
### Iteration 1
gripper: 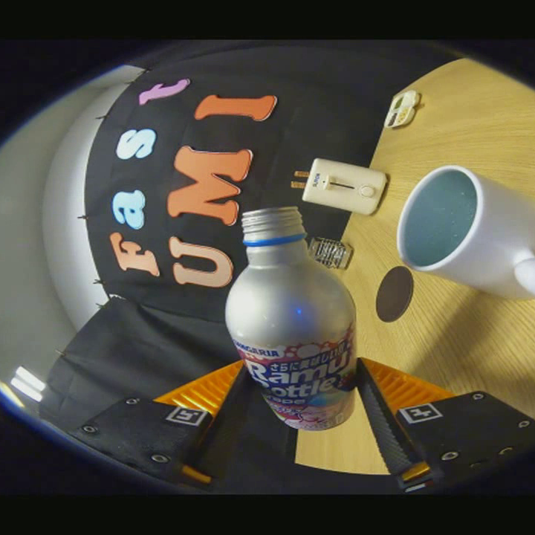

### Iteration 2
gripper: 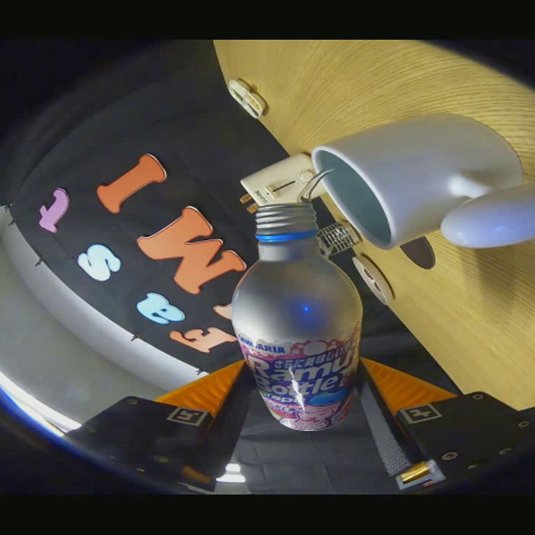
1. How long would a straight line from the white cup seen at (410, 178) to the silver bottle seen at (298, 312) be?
8.3 cm
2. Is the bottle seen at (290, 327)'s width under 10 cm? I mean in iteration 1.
yes
